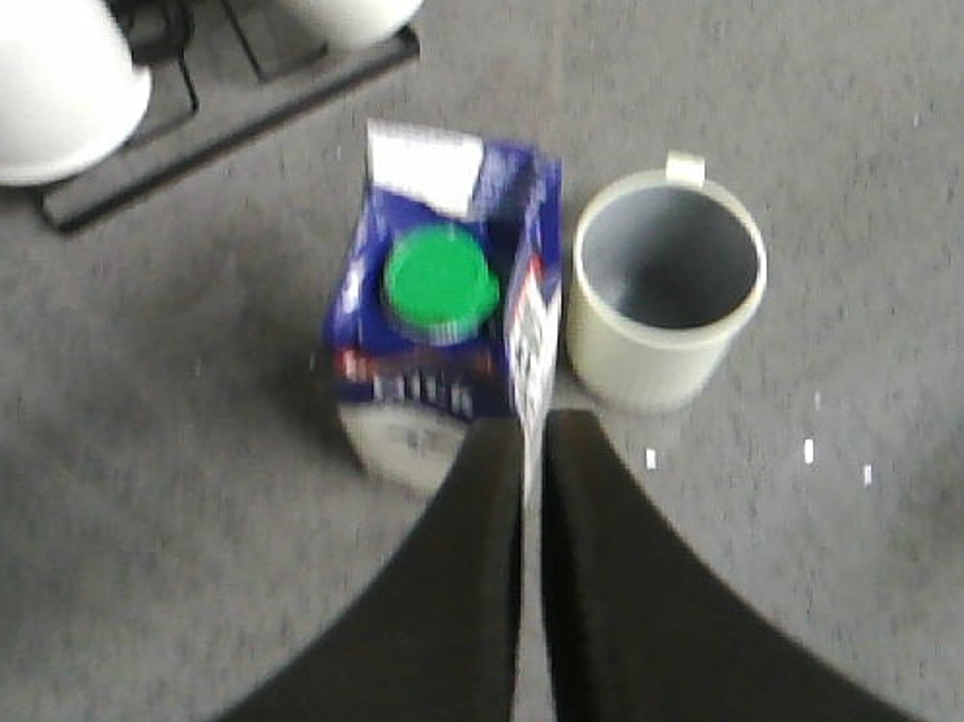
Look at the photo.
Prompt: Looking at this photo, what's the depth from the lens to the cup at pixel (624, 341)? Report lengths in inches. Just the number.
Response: 15.7

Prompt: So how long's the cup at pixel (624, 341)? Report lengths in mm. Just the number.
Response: 116

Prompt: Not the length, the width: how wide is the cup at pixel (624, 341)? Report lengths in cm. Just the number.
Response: 8.1

